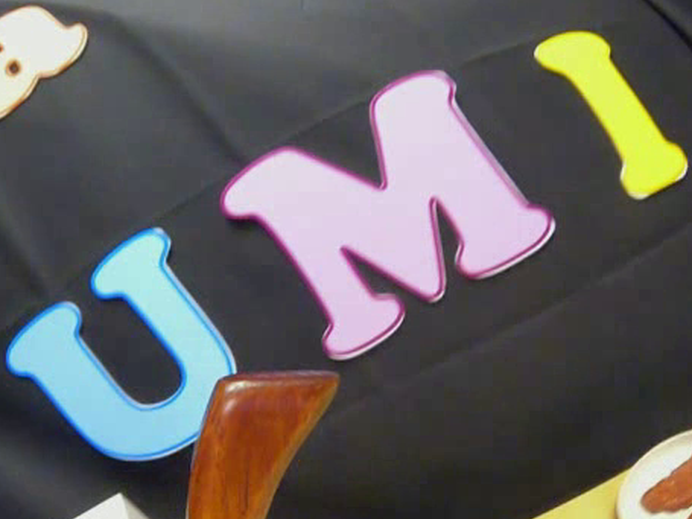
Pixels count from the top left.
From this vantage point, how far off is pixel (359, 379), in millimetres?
Around 659 millimetres.

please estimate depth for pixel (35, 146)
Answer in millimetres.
Somewhere near 642 millimetres.

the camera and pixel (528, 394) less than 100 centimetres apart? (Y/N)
Y

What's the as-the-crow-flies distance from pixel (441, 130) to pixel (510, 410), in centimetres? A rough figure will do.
I'd say 45 centimetres.

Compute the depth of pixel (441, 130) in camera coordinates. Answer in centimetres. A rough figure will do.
It's roughly 66 centimetres from the lens.

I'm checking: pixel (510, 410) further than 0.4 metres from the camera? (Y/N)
Y

